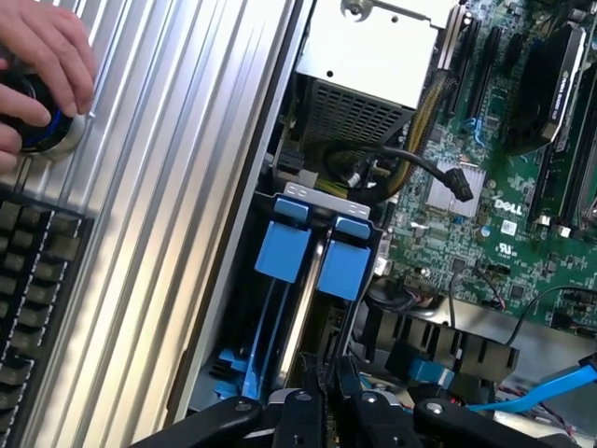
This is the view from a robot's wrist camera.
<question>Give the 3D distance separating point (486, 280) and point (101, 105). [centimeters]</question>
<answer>38.5cm</answer>
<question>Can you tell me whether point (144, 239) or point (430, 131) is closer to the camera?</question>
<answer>Point (430, 131)</answer>
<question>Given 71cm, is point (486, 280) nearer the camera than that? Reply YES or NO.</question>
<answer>YES</answer>
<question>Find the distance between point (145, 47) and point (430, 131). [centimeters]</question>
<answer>27.7cm</answer>
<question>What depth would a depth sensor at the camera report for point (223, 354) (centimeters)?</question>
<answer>21.6cm</answer>
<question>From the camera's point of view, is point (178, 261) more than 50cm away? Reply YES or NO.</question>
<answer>NO</answer>
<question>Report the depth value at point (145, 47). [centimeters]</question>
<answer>34.8cm</answer>
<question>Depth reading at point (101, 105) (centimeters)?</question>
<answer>34.3cm</answer>
